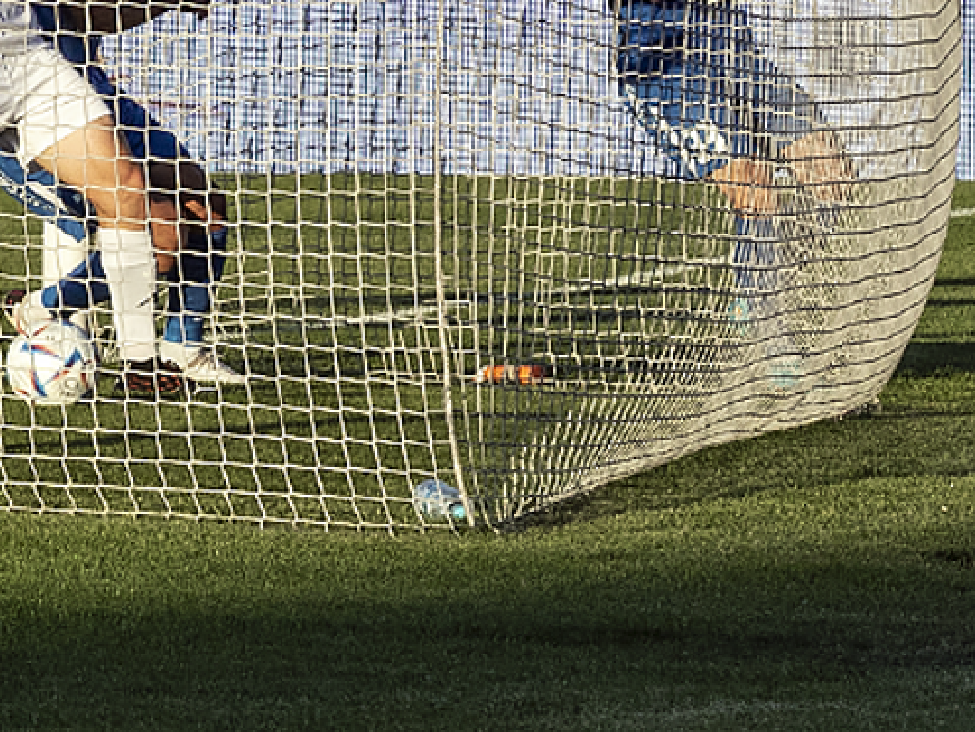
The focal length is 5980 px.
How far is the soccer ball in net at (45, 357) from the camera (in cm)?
1648.4
